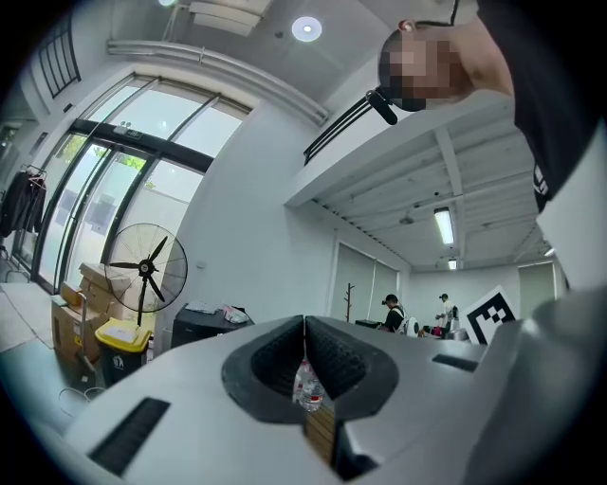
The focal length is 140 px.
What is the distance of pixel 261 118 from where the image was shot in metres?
2.475

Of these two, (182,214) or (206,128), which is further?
(206,128)

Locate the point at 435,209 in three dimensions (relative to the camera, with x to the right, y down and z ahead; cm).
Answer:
(192.3, -47.7, 163.9)

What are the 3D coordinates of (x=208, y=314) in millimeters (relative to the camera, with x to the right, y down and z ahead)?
(-878, 665, 1077)

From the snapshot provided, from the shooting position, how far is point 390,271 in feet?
14.805

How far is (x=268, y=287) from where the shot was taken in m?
2.074

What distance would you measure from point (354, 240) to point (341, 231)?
18.14 inches

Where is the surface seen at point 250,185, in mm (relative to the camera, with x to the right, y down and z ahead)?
(-877, -934, 2163)

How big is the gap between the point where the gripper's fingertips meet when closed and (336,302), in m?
3.172

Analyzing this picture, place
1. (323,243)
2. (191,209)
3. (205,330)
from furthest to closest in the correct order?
(323,243) → (191,209) → (205,330)

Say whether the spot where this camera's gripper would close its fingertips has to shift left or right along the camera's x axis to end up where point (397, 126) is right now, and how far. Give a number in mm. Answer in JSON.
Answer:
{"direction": "right", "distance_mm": 731}

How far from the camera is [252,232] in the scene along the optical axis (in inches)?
81.67

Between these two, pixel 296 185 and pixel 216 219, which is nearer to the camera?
pixel 216 219

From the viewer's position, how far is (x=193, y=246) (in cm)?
159.5

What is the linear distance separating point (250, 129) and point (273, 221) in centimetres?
198.3

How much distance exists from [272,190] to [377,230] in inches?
103.41

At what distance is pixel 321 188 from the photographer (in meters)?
1.801

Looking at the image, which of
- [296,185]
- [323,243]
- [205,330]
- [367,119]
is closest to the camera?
[205,330]

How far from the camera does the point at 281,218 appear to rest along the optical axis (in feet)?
7.797

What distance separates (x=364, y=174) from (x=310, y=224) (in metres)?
1.296

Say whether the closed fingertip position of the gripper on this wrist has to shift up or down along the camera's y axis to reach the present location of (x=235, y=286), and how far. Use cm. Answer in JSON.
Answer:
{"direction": "down", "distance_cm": 56.1}

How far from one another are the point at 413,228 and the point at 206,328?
3.897 meters

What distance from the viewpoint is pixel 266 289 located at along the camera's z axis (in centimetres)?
204.5

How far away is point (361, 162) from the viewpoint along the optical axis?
1.276m

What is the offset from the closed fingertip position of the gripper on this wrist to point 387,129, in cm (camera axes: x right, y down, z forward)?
(66.1, -97.0, 77.2)

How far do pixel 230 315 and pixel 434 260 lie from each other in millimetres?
6372
